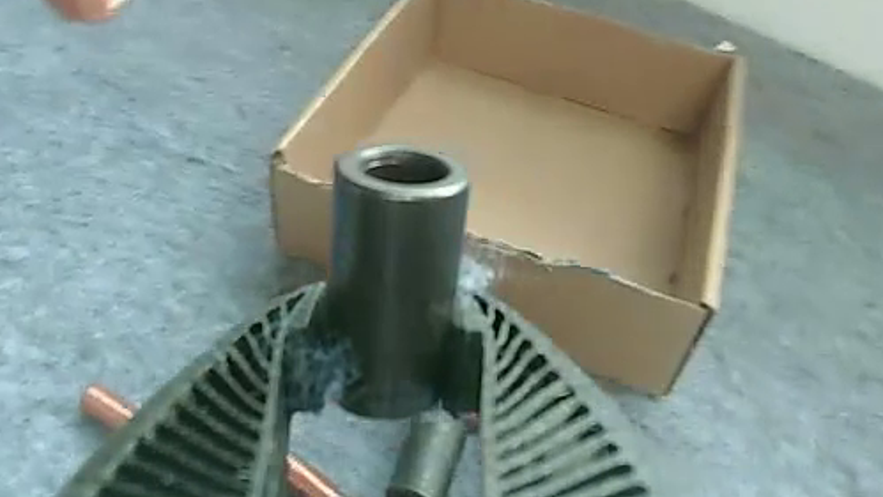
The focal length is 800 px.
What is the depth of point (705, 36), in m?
0.461
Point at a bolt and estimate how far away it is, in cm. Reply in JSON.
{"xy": [319, 489], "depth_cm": 23.4}
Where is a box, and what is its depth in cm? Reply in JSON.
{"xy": [552, 145], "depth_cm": 37.0}
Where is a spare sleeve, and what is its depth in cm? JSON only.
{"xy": [423, 469], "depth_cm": 23.5}
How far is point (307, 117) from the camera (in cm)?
28.5
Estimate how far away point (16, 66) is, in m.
0.376
